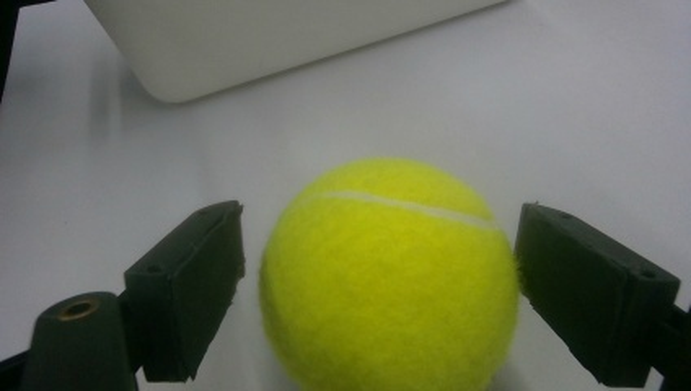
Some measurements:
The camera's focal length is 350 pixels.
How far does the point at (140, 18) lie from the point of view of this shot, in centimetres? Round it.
Around 16 centimetres.
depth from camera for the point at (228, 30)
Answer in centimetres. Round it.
Around 18 centimetres.
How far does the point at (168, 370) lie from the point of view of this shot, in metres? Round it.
Around 0.06 metres.
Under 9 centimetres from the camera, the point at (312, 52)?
No.
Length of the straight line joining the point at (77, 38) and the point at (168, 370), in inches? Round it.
Around 12 inches.
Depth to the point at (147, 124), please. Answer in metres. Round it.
Around 0.20 metres.
